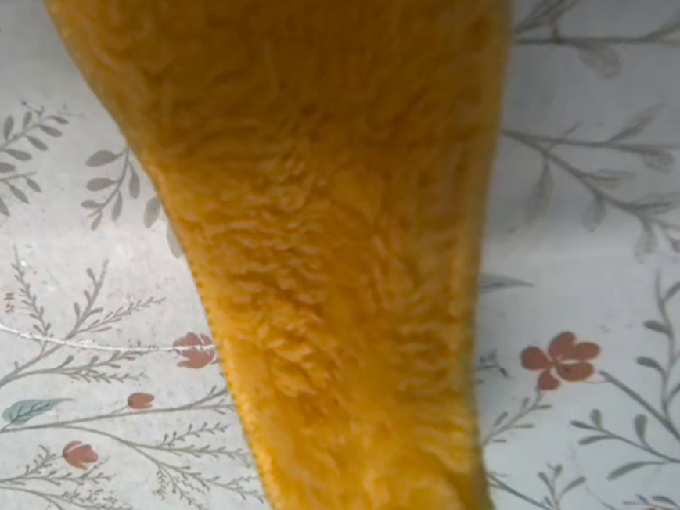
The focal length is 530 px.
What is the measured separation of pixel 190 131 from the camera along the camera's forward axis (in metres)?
0.101

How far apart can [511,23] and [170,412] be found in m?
0.126

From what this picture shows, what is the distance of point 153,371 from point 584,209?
11.5 centimetres

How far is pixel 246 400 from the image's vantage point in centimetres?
12.9

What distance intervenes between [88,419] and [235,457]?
0.048 m

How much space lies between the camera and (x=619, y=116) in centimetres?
12.9

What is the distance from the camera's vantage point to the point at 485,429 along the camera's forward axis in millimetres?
171

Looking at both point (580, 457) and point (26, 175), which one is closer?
point (26, 175)

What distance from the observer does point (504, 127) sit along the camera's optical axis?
0.126 meters

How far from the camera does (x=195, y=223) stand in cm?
11.1

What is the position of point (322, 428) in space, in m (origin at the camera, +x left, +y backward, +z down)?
(0.005, -0.131, 0.039)

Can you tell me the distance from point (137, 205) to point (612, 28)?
0.341ft

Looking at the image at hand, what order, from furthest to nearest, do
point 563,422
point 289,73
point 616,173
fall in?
point 563,422
point 616,173
point 289,73

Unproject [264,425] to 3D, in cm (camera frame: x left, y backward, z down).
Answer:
(2.0, -13.1, 4.0)

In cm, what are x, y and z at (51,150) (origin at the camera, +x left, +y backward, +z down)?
(6.6, -11.0, -2.3)

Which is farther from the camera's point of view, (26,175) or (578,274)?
(578,274)

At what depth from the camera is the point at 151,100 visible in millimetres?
98

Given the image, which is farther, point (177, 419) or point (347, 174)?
point (177, 419)

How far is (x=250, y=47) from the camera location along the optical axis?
0.097m

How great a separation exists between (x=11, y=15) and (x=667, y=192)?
0.148 meters

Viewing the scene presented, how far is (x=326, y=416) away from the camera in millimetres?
130

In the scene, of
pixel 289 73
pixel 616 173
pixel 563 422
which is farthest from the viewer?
pixel 563 422

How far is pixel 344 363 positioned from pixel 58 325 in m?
0.078
